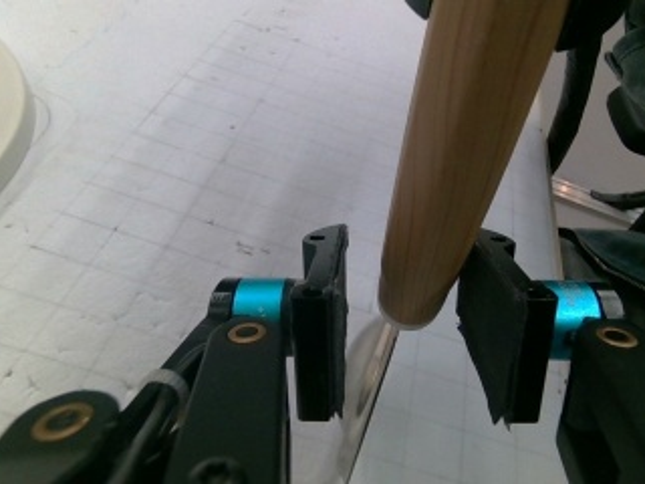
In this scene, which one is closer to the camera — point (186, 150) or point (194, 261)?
point (194, 261)

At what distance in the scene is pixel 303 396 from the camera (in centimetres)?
7.6

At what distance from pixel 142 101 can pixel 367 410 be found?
20.2 cm

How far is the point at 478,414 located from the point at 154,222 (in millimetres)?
166

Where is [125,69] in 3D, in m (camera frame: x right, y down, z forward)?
(-0.113, -0.100, 0.264)

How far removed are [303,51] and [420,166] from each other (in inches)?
10.51

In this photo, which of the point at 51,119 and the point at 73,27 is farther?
the point at 73,27

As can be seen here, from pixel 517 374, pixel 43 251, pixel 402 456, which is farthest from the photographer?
pixel 43 251

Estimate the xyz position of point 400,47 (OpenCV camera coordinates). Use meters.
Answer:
(0.062, -0.155, 0.344)

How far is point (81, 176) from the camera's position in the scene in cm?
21.4

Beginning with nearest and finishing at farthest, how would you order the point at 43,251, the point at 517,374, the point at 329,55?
the point at 517,374
the point at 43,251
the point at 329,55

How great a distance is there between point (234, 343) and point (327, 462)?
4.66 inches

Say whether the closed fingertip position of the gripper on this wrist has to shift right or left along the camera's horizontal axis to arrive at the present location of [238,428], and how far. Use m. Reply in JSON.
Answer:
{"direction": "left", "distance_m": 0.029}

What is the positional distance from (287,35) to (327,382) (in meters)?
0.304

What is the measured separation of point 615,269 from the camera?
0.341 m

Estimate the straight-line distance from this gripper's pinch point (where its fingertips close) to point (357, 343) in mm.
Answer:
84

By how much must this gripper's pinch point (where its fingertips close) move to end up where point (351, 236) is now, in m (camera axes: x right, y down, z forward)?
(-0.004, -0.010, 0.110)

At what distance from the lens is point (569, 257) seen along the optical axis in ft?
1.166

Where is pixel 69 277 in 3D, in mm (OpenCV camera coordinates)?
(-101, 14, 184)

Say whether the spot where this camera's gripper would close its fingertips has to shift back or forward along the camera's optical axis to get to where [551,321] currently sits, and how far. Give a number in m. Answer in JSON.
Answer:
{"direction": "back", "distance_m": 0.043}

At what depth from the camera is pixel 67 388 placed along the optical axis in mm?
160

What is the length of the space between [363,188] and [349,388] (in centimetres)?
11.2

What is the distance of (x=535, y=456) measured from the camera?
0.564ft

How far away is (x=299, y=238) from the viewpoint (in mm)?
215

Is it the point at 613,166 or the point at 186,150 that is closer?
the point at 186,150

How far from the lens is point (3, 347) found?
165 mm

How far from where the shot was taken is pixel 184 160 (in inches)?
9.12
